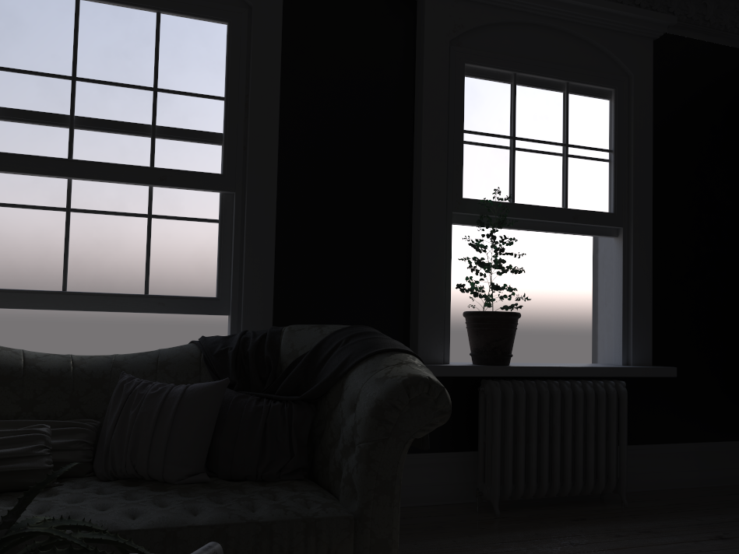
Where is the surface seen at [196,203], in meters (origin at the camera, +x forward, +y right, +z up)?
(4.04, -1.01, 0.43)

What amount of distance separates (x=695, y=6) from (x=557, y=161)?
184 cm

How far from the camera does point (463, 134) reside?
15.1 ft

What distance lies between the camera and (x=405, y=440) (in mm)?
2624

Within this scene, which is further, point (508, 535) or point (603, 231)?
point (603, 231)

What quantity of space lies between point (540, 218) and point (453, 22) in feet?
4.65

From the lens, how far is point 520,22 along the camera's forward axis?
4.82 metres

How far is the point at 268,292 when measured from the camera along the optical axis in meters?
4.04

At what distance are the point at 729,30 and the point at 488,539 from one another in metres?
4.45

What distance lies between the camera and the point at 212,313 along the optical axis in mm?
4001

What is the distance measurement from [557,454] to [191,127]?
299 centimetres

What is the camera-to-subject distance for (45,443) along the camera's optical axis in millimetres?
2782

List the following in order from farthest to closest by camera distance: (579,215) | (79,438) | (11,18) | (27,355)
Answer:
(579,215) > (11,18) > (27,355) > (79,438)

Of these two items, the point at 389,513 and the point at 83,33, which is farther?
the point at 83,33

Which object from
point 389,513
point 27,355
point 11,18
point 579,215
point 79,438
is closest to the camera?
point 389,513

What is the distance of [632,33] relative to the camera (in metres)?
5.07

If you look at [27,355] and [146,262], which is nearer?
[27,355]

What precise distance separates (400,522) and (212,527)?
1.84m

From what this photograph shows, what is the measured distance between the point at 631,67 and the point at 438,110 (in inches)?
63.7

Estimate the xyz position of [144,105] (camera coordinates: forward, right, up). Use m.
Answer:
(3.92, -1.27, 0.97)

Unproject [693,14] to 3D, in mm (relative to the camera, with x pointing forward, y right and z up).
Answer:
(5409, 2505, 2031)

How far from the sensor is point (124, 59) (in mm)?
3905

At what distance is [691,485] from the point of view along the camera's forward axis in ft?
16.8
